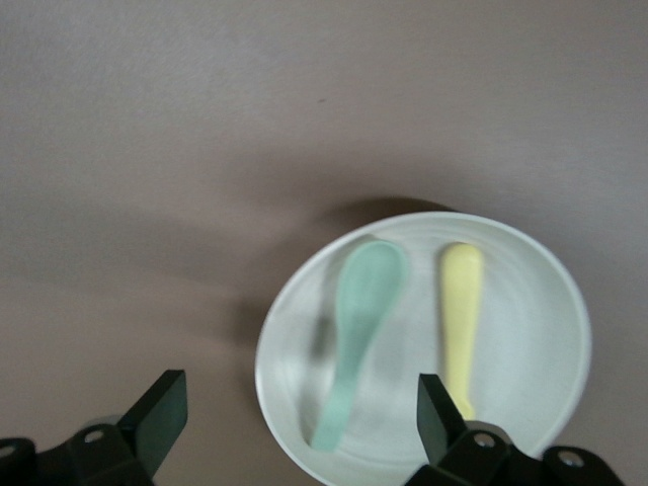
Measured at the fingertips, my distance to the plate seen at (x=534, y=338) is 17 centimeters.
